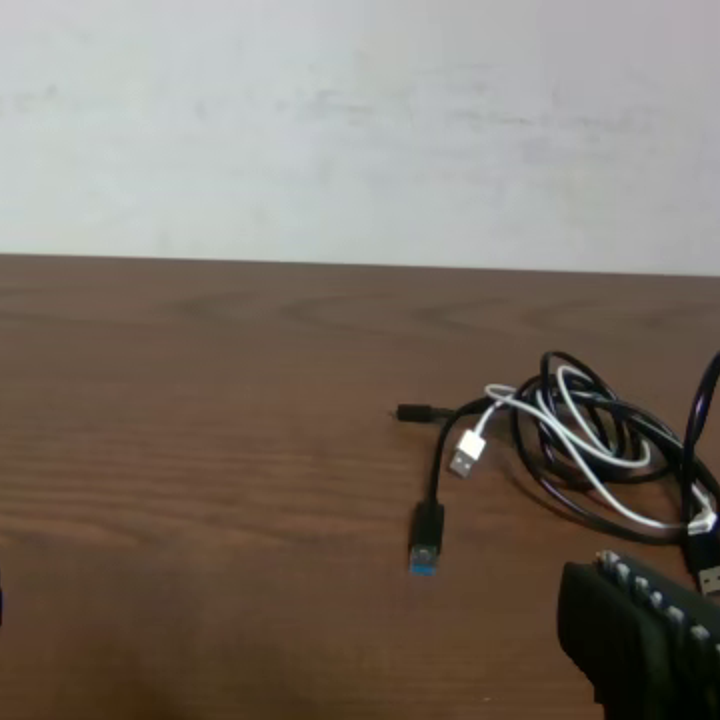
Input: Please report the distance between the fingertips and the black USB plug @ (429, 513). Measure in millimeters. No need to be exact.
Output: 259 mm
